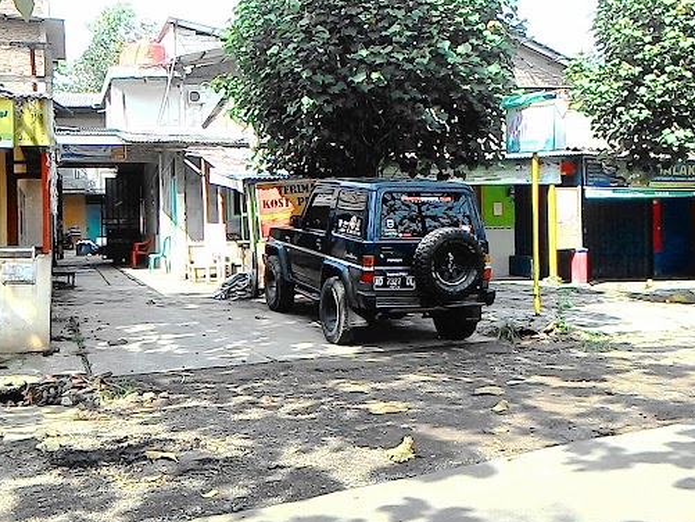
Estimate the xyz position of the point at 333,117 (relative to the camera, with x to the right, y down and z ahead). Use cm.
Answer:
(-21, -215, 1351)

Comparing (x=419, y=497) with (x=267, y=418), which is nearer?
(x=419, y=497)

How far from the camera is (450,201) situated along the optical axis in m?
11.3

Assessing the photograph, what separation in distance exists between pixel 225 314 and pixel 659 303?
800 centimetres

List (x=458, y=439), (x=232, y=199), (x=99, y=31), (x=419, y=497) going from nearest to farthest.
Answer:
(x=419, y=497)
(x=458, y=439)
(x=232, y=199)
(x=99, y=31)

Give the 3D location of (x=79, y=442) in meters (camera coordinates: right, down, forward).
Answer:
(-1.96, 1.33, 6.50)

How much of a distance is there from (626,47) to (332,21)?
16.3ft

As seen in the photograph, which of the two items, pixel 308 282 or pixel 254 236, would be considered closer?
pixel 308 282

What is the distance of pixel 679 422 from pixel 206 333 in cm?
660

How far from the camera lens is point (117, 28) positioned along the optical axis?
191 feet

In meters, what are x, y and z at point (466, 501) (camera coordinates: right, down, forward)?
(0.67, 1.35, 5.17)

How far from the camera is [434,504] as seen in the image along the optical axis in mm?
5109

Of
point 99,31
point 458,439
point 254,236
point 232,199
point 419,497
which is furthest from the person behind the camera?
point 99,31

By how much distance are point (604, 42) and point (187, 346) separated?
345 inches

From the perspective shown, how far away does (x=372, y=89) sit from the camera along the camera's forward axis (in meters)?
13.0

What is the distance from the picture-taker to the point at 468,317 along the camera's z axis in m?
11.5

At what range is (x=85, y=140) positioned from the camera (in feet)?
71.0

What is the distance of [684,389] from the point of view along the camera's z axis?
8.65m

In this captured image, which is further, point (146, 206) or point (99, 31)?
point (99, 31)

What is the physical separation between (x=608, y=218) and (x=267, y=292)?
1050 centimetres

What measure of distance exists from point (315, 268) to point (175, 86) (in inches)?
695

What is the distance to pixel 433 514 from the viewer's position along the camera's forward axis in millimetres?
4938

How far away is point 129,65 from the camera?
29.6 meters
